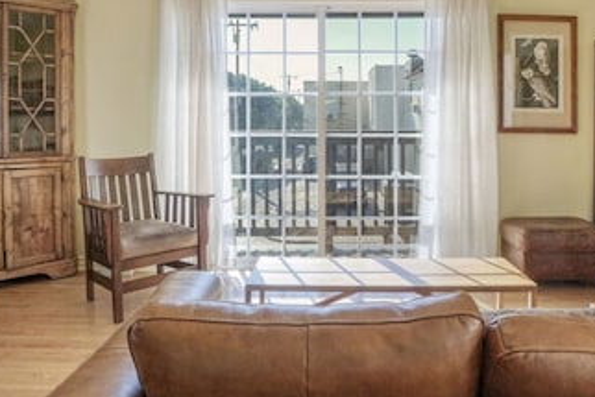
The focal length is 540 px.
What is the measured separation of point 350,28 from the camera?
3857 mm

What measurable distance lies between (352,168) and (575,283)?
5.69ft

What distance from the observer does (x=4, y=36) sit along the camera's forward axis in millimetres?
3531

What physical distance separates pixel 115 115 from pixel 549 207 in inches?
129

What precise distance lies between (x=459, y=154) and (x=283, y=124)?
130cm

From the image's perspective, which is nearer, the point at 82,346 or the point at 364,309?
the point at 364,309

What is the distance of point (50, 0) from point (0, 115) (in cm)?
83

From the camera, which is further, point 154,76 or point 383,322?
point 154,76

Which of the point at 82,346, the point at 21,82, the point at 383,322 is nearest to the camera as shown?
the point at 383,322

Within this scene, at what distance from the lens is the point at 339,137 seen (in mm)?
3988

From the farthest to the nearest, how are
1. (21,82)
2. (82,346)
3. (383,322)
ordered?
(21,82) > (82,346) > (383,322)

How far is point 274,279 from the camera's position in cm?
261

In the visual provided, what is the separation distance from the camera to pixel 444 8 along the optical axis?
3.59 m

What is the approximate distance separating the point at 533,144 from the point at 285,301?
2.13 meters

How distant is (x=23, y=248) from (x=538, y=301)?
331 cm

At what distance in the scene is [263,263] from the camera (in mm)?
2940

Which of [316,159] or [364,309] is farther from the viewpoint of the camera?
[316,159]

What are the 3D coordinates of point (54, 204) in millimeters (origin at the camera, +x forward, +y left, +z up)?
(3844, 1639, -12)

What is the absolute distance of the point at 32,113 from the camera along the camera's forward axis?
12.2 ft

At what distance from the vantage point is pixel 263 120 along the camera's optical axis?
157 inches

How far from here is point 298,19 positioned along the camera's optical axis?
12.7 feet

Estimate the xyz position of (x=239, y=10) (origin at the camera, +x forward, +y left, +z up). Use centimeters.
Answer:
(388, 43, 141)

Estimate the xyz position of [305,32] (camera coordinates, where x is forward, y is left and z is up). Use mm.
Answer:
(3889, -69, 1253)
